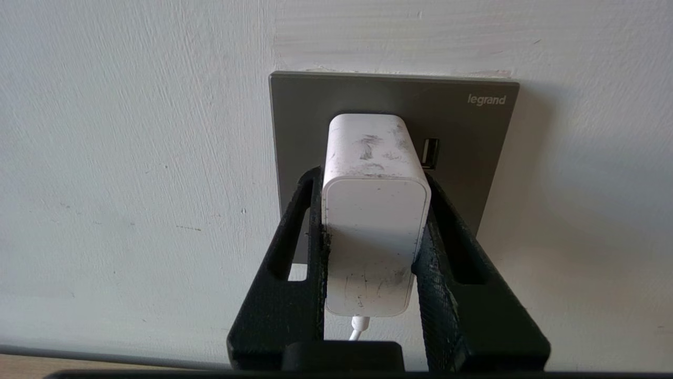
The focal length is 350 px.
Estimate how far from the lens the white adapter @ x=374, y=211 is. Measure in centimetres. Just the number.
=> 9.6
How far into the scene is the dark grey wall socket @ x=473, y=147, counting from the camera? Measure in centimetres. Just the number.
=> 13.4
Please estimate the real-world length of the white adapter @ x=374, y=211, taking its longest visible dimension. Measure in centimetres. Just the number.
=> 7.2
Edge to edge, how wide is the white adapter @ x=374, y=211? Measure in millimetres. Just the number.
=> 29
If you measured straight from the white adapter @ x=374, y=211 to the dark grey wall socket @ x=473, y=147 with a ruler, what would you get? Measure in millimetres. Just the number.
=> 62
